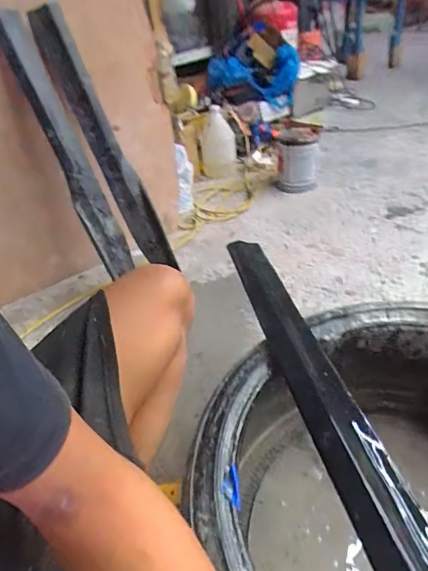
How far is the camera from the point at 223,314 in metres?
1.124

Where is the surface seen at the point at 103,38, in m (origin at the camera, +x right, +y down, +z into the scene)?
(-0.292, -0.653, 1.094)

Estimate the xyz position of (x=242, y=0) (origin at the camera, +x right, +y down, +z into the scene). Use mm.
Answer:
(117, -1162, 1683)

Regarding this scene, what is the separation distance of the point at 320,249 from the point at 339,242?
0.070 metres

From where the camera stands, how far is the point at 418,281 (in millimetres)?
1180

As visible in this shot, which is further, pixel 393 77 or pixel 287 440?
pixel 393 77

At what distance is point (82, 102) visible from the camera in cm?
104.7

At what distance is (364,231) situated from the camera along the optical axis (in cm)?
136.8

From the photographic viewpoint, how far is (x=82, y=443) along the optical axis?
0.302 meters

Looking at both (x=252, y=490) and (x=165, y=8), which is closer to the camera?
(x=252, y=490)

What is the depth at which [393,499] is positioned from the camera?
0.427 m

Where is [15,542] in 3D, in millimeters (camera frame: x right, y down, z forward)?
(-163, 211, 339)

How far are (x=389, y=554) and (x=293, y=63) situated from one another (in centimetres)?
172.3

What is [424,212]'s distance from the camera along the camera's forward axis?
59.94 inches

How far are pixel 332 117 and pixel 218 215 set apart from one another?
1.339m

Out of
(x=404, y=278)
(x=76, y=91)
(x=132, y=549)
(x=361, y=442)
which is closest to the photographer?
(x=132, y=549)

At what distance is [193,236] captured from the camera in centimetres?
145.7

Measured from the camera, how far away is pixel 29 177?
1.071 metres

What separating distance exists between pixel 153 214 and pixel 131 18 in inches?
19.08

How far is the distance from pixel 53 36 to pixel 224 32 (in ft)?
3.953

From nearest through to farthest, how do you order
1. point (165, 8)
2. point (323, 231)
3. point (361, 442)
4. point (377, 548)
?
1. point (377, 548)
2. point (361, 442)
3. point (323, 231)
4. point (165, 8)

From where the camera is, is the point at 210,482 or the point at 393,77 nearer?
the point at 210,482

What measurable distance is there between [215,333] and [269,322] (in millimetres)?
439
